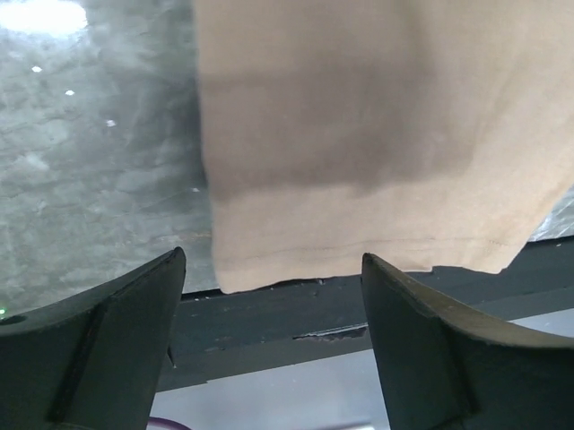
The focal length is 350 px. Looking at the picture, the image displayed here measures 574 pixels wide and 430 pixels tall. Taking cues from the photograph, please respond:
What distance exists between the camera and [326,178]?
16.9 centimetres

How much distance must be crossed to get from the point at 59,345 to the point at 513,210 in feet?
0.792

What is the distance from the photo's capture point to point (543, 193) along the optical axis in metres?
0.212

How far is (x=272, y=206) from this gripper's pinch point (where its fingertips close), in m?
0.035

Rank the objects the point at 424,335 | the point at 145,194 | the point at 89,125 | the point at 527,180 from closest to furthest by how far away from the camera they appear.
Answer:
the point at 424,335 < the point at 89,125 < the point at 145,194 < the point at 527,180

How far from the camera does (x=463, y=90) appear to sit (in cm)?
14.8

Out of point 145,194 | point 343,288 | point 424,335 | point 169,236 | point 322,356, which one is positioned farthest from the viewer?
point 322,356

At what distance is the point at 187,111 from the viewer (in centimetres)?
13.2

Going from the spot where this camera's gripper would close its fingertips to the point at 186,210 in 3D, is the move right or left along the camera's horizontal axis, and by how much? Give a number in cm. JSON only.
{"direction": "left", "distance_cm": 4.1}

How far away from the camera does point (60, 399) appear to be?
0.070 m

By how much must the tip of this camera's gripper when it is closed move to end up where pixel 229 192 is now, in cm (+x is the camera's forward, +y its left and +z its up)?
(1.4, 2.0, 2.9)

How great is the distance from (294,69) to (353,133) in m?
0.041

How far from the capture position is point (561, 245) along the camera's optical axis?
25.9 centimetres

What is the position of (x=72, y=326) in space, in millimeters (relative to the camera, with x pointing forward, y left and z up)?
(73, 45, -23)

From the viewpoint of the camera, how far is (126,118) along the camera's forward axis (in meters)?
0.129

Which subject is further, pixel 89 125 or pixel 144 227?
pixel 144 227

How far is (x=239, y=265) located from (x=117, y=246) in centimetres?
6.6

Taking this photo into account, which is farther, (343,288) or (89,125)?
(343,288)

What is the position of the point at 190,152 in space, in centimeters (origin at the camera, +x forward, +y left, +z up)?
(14.5, 3.9, 2.7)

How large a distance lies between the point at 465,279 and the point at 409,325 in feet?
0.664

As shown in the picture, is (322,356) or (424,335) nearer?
(424,335)

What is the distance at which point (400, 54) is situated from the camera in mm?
131

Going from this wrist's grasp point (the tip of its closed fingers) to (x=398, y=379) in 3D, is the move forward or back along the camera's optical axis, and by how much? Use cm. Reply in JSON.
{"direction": "back", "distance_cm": 5.0}

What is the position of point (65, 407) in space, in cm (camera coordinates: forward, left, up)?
(7.2, 4.5, -3.9)

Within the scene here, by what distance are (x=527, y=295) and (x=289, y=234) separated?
24.3cm

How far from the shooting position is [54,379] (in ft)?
0.219

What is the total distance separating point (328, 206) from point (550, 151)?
123 millimetres
